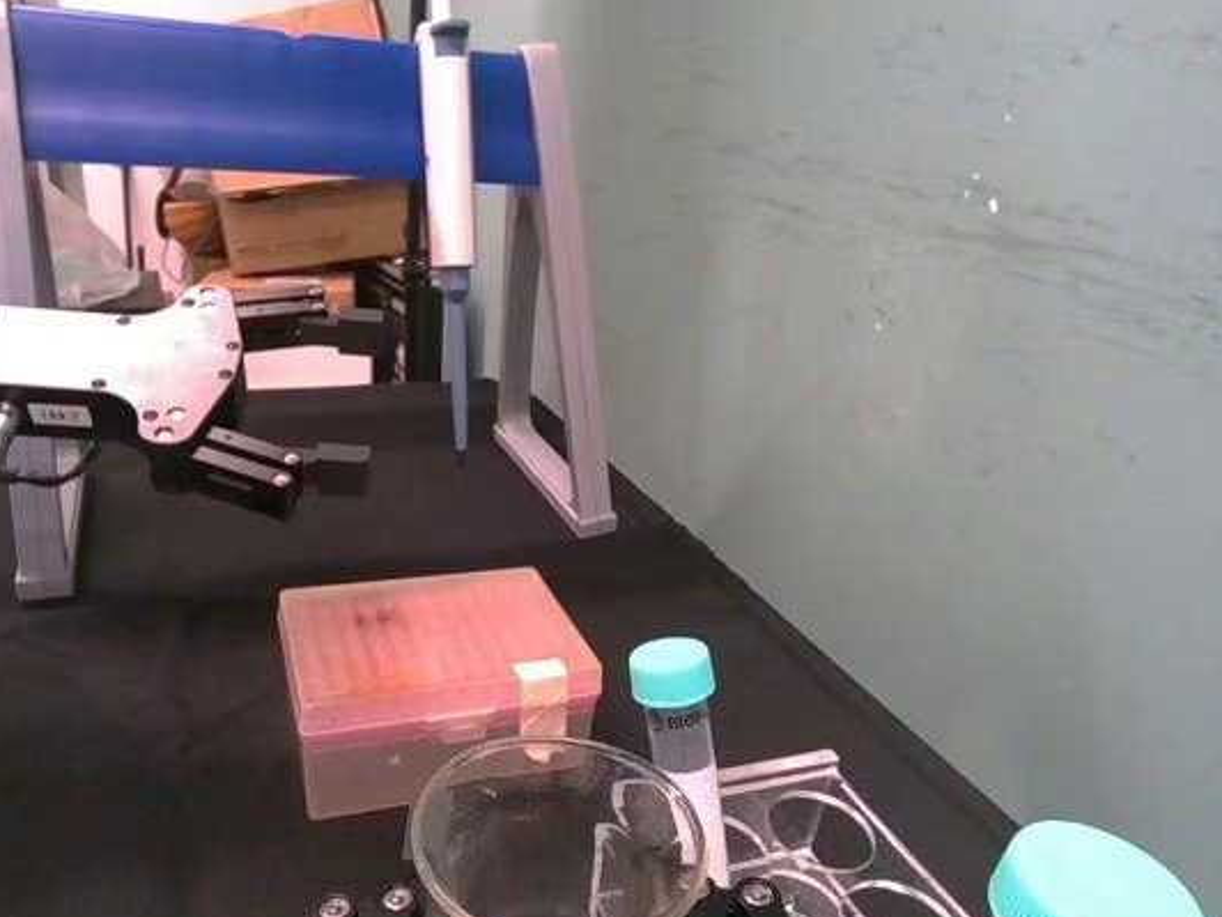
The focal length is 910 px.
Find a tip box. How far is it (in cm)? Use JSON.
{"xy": [426, 660], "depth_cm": 35.3}
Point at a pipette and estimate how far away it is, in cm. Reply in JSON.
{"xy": [446, 187], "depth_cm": 47.6}
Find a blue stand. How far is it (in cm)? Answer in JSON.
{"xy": [253, 99], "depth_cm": 45.0}
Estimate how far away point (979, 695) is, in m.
0.705
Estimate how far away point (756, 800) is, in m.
0.274
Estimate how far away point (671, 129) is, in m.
1.025
